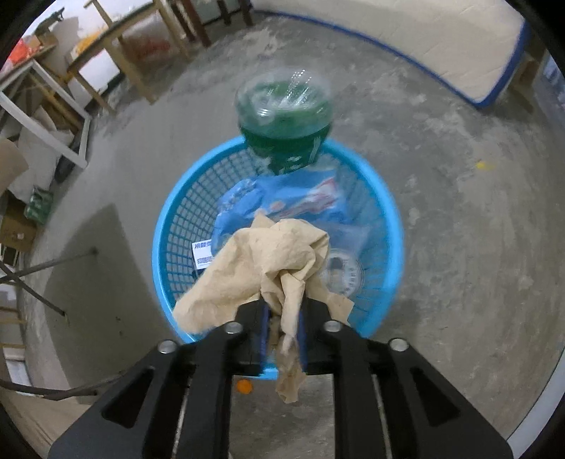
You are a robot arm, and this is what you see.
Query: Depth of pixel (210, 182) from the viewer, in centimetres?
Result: 23.5
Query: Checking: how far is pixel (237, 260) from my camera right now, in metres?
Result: 0.119
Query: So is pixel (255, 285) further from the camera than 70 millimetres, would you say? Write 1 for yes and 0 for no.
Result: 1
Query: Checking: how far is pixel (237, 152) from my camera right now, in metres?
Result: 0.228
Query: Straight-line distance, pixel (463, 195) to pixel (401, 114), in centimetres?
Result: 25.9
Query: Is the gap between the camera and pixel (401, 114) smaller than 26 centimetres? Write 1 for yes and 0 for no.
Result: 0
